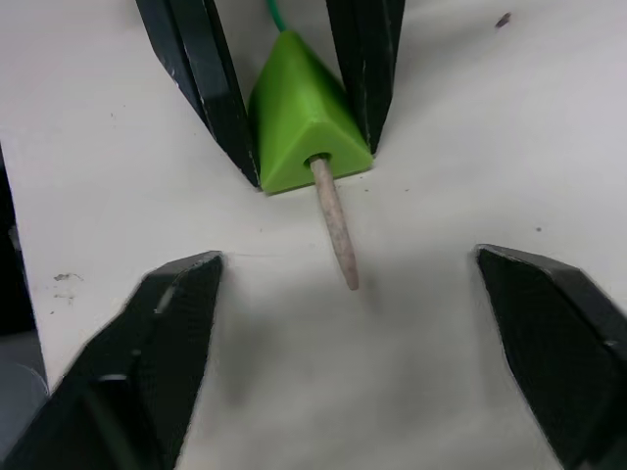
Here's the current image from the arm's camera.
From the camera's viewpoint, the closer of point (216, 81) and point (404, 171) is point (216, 81).
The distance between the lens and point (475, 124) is 11 centimetres.
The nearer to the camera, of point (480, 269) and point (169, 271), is point (169, 271).
